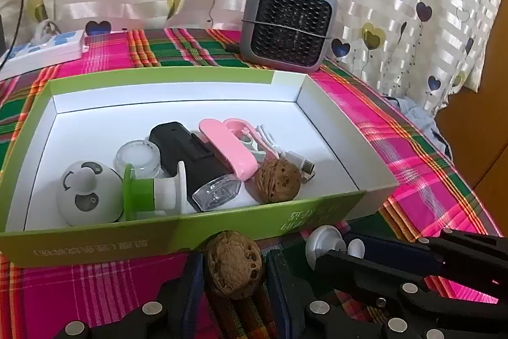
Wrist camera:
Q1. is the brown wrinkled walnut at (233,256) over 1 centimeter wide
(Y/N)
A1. Y

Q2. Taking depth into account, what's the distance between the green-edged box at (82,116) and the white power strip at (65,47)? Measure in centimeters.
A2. 17 centimeters

